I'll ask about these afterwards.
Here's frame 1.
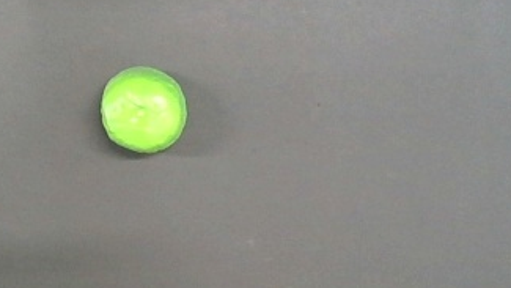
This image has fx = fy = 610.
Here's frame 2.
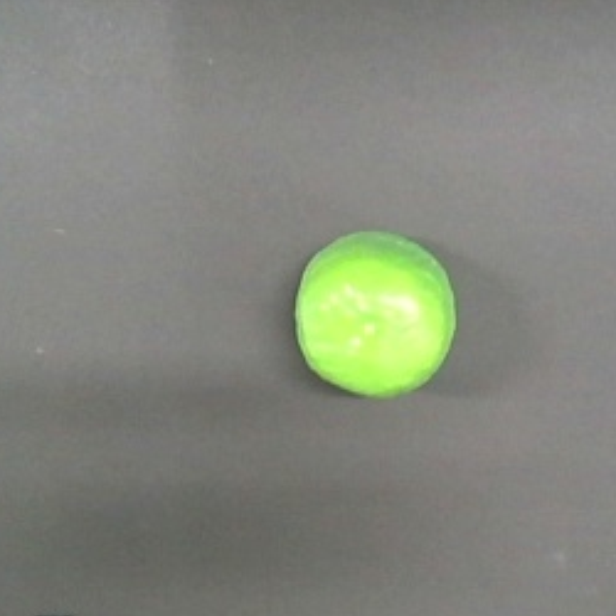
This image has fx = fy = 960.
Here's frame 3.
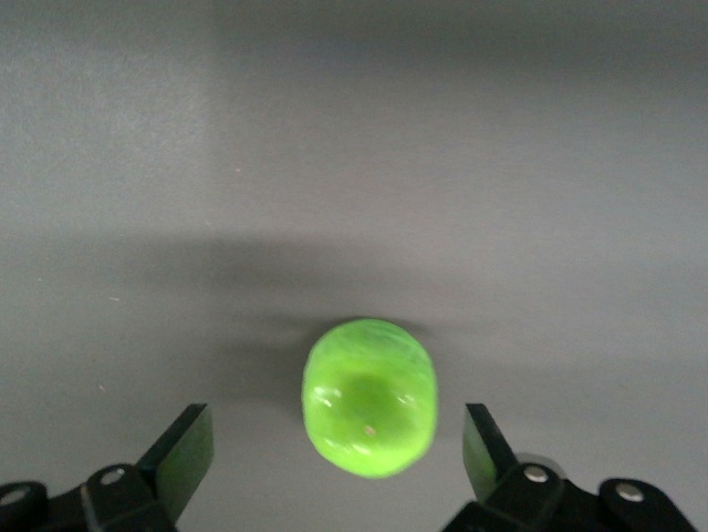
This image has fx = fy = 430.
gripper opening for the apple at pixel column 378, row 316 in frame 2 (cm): 7
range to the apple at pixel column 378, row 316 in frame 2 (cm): 41
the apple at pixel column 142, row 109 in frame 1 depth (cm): 50
